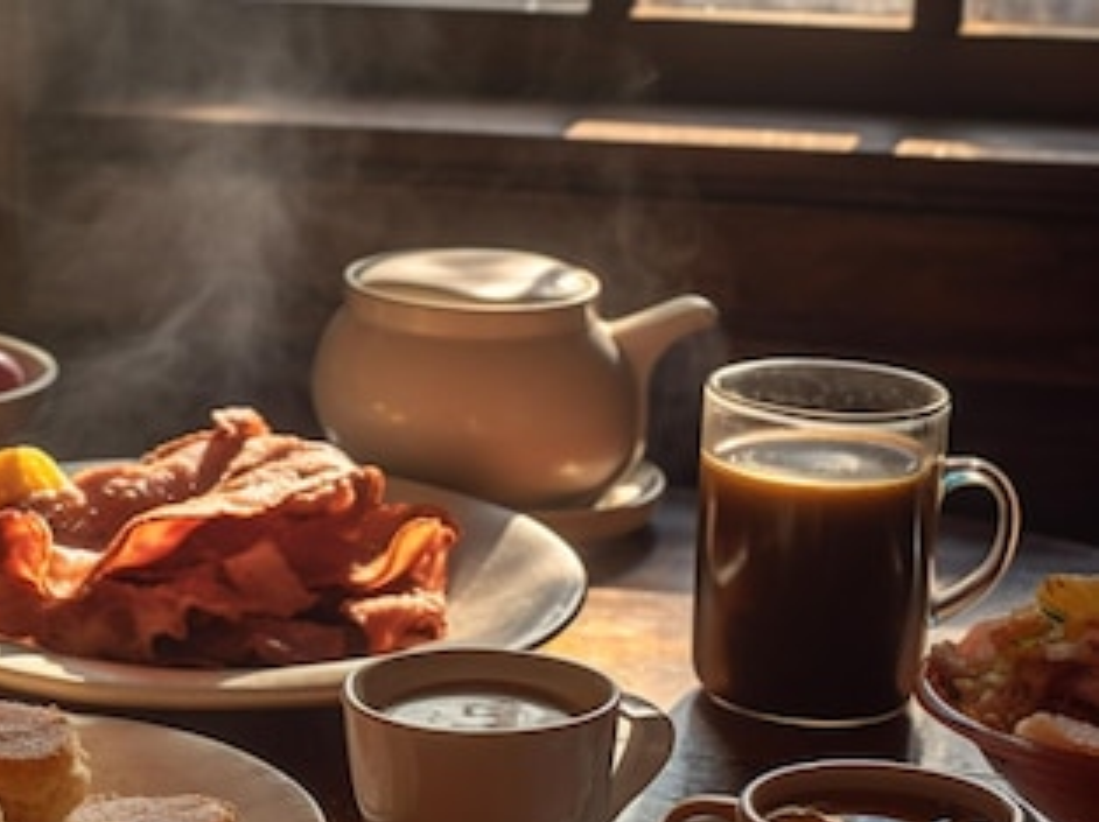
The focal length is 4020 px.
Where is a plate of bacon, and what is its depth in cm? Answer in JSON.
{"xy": [204, 578], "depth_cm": 154.5}
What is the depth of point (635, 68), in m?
2.132
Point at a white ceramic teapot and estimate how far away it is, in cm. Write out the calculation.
Position in the image: (491, 372)
Edges: (316, 358), (649, 386)
Size in the image = sqrt((649 - 316)^2 + (386 - 358)^2) = 334 px
True size ≈ 14.2 cm
Distance from the camera = focal length * true size / size in the image = 4020 * 14.2 / 334 = 170.9 cm
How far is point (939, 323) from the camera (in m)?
2.002
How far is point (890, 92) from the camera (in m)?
2.093
